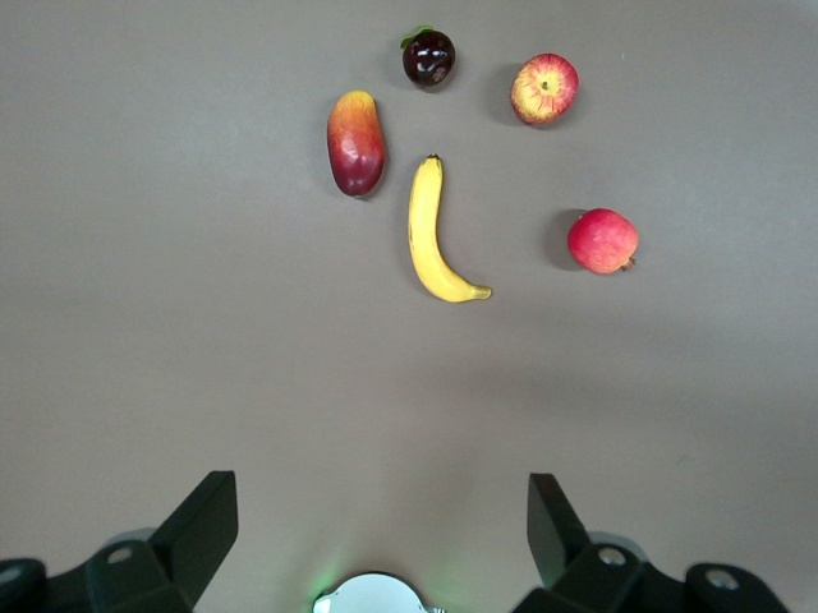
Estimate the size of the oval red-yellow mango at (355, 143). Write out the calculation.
Physical size ~ 11.8 cm
Endpoints: (347, 94), (364, 195)
Size in pixels = sqrt((364 - 347)**2 + (195 - 94)**2) = 102 px
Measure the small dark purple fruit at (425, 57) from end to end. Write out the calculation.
Physical size ~ 6.0 cm
Endpoints: (408, 75), (447, 36)
Size in pixels = sqrt((447 - 408)**2 + (75 - 36)**2) = 55 px
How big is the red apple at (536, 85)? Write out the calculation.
Physical size ~ 6.8 cm
Endpoints: (517, 76), (571, 103)
Size in pixels = sqrt((571 - 517)**2 + (103 - 76)**2) = 60 px
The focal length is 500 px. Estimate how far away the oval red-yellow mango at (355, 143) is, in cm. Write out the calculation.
Distance = focal length * physical size / size in pixels = 500 * 11.8 / 102 = 57.8 cm
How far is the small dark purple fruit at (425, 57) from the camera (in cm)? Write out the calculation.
Distance = focal length * physical size / size in pixels = 500 * 6.0 / 55 = 54.5 cm
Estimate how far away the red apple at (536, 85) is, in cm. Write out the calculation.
Distance = focal length * physical size / size in pixels = 500 * 6.8 / 60 = 56.7 cm
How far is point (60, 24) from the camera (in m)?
0.616
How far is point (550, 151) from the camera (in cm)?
62.1
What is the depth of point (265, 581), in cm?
75.7
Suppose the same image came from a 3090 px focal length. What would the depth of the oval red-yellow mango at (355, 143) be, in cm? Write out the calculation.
Distance = focal length * physical size / size in pixels = 3090 * 11.8 / 102 = 357.5 cm
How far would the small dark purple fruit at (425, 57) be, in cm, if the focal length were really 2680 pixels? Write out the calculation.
Distance = focal length * physical size / size in pixels = 2680 * 6.0 / 55 = 292.4 cm
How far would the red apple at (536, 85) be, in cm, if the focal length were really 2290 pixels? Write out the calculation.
Distance = focal length * physical size / size in pixels = 2290 * 6.8 / 60 = 259.5 cm
